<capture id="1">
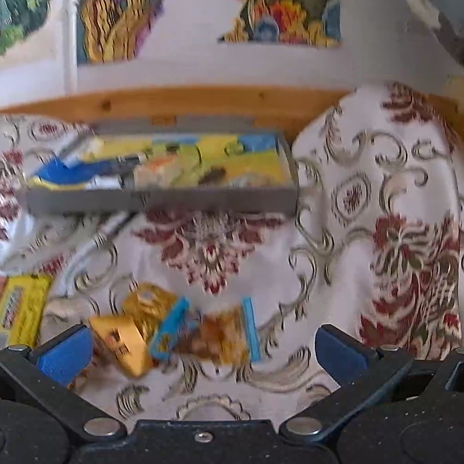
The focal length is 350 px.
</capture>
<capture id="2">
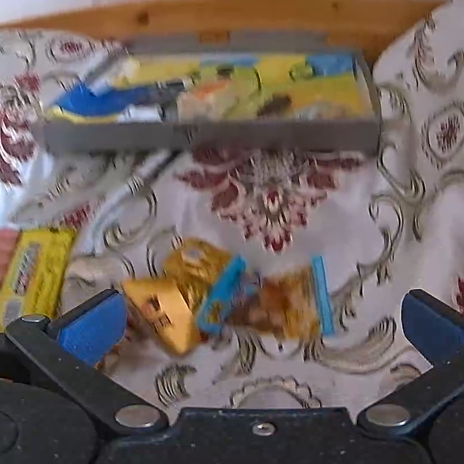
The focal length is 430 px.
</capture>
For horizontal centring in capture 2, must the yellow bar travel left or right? right
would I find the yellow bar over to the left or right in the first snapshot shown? left
